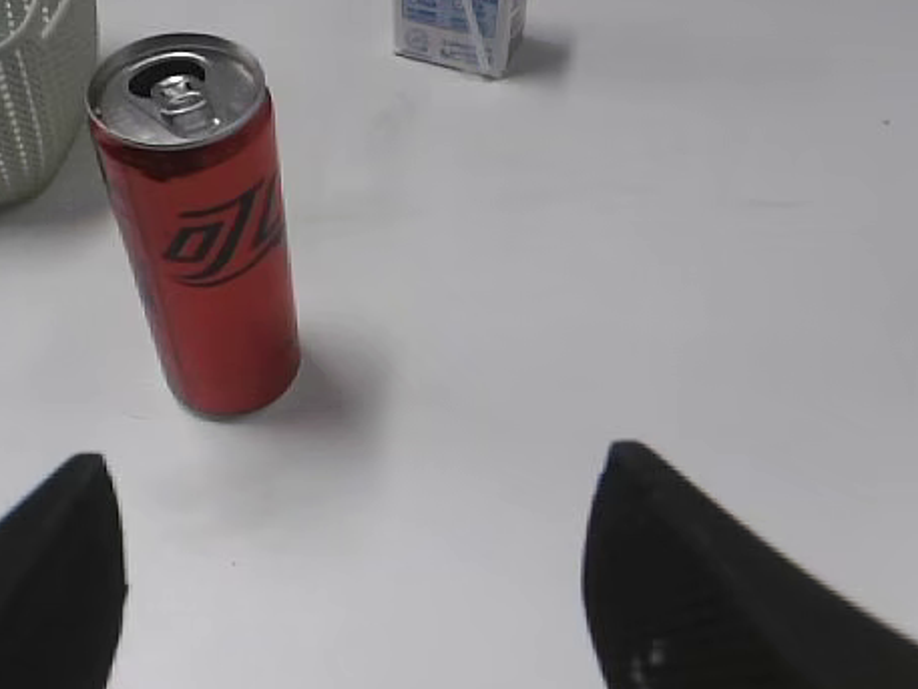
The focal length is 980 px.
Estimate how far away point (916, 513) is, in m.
0.35
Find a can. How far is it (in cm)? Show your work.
Pixel: (205, 248)
Edge pixels: (124, 244), (282, 204)
Size in the image = sqrt((282 - 124)^2 + (244 - 204)^2) = 163 px
Real size: about 5.2 cm
Depth = focal length * real size / size in the image = 980 * 5.2 / 163 = 31.3 cm
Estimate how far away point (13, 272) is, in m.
0.44
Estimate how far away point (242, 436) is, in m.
0.38
